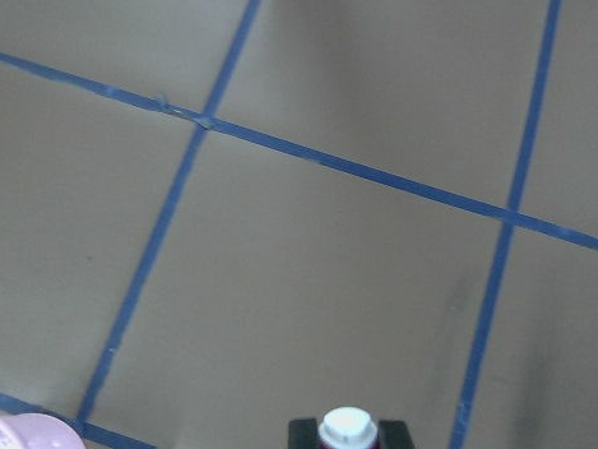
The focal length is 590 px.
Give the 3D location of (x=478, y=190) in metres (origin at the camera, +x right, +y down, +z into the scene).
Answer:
(0.137, -0.026, 0.452)

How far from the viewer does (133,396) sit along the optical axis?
0.40 meters

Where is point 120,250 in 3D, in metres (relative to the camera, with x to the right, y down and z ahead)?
(-0.130, 0.019, 0.432)

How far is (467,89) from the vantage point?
477 mm

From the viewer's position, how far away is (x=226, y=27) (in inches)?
19.26

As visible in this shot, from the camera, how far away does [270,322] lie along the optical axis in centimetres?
41.9

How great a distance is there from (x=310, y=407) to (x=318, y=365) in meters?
0.03

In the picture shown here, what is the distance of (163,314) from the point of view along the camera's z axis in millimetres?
419

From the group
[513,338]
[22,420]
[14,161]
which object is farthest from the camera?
[14,161]

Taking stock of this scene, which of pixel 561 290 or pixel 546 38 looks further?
pixel 546 38

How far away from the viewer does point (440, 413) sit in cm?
40.2

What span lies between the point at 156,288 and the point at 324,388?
138mm

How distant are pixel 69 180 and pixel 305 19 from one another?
0.23 m

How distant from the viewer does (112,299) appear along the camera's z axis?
0.42m

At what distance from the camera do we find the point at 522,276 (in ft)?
1.42

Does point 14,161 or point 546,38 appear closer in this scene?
point 14,161

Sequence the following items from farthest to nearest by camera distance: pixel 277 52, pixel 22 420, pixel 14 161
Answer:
pixel 277 52 > pixel 14 161 > pixel 22 420

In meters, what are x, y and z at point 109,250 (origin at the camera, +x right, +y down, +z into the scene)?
(-0.138, 0.019, 0.432)

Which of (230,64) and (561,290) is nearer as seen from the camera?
(561,290)

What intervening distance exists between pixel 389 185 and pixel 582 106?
6.74 inches

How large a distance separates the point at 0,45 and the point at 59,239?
6.84 inches

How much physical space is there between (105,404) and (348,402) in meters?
0.17

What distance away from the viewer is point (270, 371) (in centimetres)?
40.8
